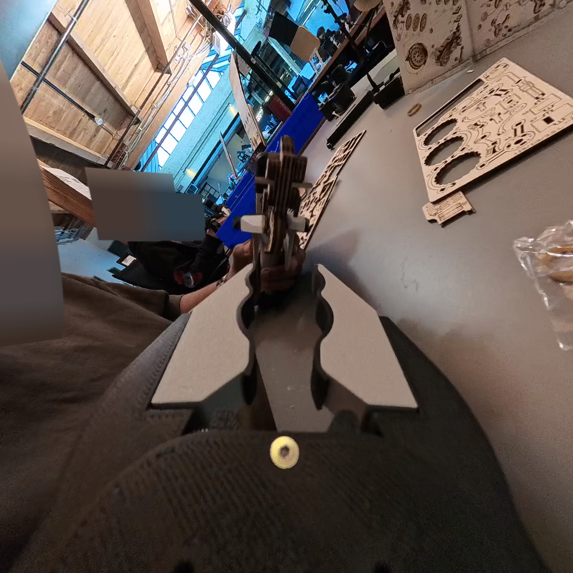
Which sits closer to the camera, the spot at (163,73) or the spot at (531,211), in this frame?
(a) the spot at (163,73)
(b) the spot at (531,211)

(b) the spot at (531,211)

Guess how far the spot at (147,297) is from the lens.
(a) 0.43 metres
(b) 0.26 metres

(a) 0.43 metres

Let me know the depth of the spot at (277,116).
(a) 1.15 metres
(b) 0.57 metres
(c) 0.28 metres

(a) 1.15 metres

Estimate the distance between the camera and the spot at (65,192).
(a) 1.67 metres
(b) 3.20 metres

(a) 1.67 metres

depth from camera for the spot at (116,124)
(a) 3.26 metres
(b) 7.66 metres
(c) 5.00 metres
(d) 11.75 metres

(c) 5.00 metres

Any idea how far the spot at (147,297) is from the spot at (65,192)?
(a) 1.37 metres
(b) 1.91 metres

(b) 1.91 metres

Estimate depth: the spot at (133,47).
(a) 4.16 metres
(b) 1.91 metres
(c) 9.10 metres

(a) 4.16 metres

